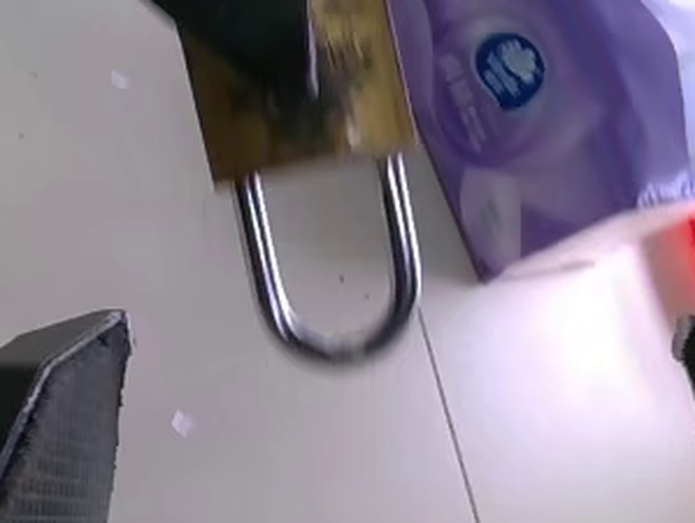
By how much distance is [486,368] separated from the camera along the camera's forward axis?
1.066 ft

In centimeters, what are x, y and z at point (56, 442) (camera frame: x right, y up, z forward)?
(-2.4, -1.5, 7.3)

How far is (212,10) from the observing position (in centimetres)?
11.4

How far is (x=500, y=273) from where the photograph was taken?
31.6cm

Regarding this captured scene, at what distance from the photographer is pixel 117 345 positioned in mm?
97

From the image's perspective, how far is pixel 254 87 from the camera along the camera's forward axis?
0.122 meters

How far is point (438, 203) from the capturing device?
1.105 ft

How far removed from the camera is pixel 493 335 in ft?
1.094

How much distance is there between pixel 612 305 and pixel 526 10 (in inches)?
5.70

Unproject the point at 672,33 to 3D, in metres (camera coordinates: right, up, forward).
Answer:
(0.102, 0.072, 0.305)

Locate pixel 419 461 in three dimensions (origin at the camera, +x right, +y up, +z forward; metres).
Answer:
(0.022, -0.061, 0.284)

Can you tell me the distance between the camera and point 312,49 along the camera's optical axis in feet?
0.388

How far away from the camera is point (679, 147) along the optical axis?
0.301 meters

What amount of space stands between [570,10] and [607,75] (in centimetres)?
2.4

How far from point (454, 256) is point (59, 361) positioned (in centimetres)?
26.5

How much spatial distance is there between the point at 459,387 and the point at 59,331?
0.234 m
